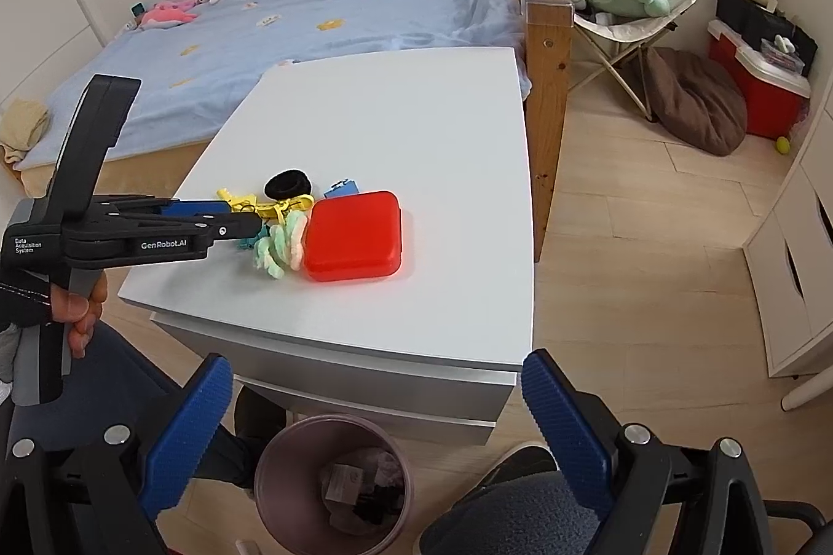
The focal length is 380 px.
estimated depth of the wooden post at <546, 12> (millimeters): 354
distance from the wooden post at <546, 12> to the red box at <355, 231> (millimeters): 370
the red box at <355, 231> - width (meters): 0.06
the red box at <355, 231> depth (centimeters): 25
